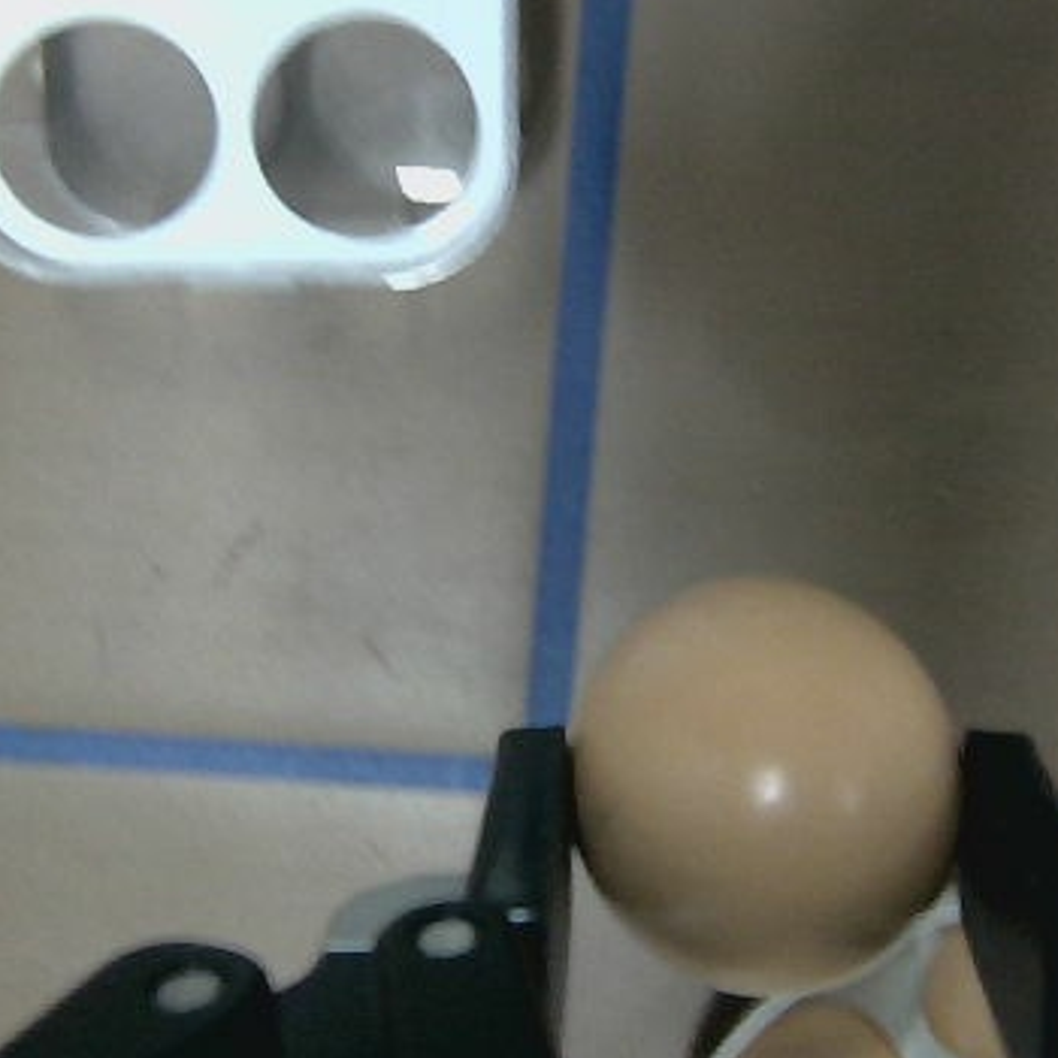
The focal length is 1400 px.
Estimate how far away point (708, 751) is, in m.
0.14
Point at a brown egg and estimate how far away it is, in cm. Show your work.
Location: (763, 739)
Edge pixels: (766, 581), (766, 993)
Size in the image = 993 - 581 = 412 px
Real size ≈ 4.1 cm
Depth = focal length * real size / size in the image = 1400 * 4.1 / 412 = 13.9 cm
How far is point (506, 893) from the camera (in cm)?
11.9
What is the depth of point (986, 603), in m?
0.30
